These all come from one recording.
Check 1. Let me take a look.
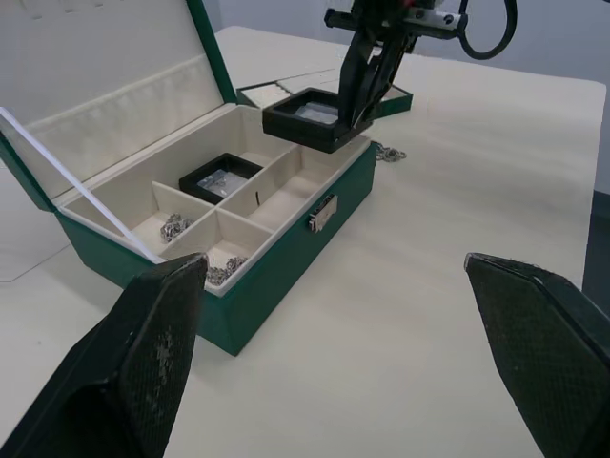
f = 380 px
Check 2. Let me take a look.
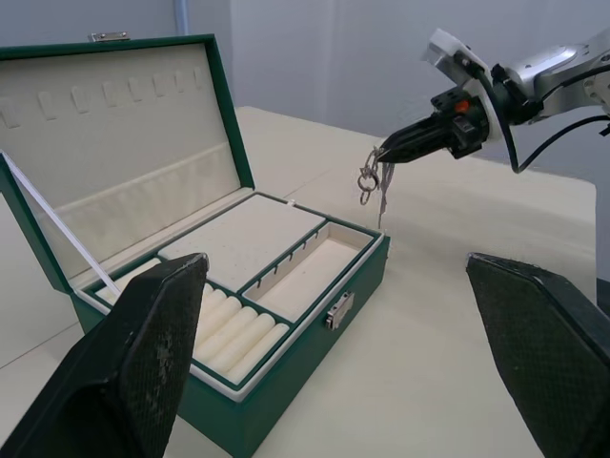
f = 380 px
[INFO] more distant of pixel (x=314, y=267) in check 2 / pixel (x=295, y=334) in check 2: pixel (x=314, y=267) in check 2
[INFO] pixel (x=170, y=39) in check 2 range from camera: 13.1 inches
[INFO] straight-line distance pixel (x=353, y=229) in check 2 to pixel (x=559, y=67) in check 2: 9.0 inches
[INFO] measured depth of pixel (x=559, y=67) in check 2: 12.6 inches
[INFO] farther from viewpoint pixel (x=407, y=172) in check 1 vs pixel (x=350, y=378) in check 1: pixel (x=407, y=172) in check 1
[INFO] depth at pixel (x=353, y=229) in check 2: 14.7 inches
